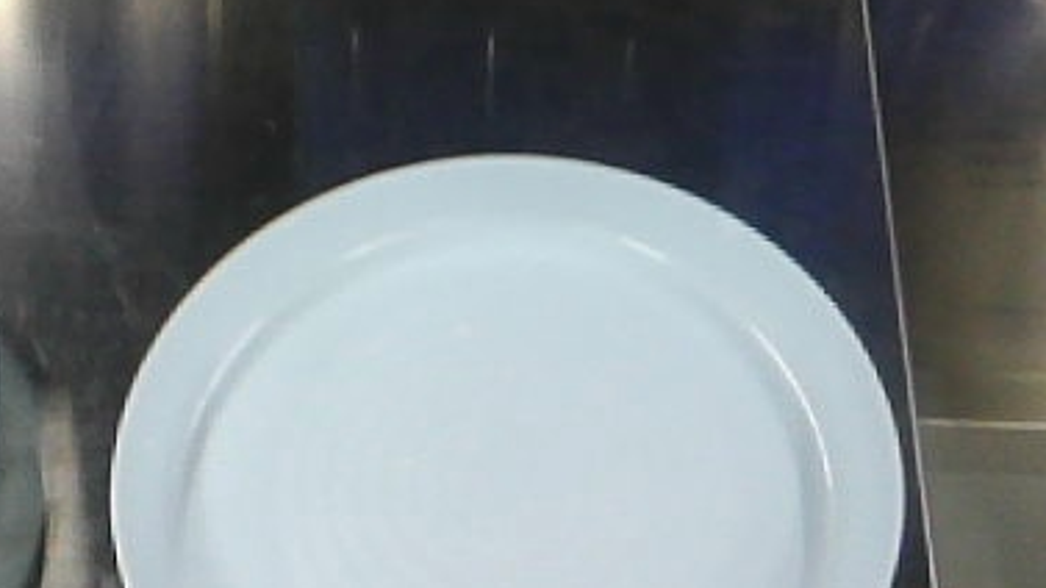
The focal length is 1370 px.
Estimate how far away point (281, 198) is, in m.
0.391
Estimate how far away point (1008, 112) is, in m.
0.979
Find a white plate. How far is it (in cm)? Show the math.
Location: (486, 411)
Edges: (115, 457), (900, 466)
Span in pixels = sqrt((900 - 115)^2 + (466 - 457)^2) = 785 px
Physical span: about 18.4 cm
Distance from the camera = focal length * physical span / span in pixels = 1370 * 18.4 / 785 = 32.1 cm
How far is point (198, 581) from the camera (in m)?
0.320
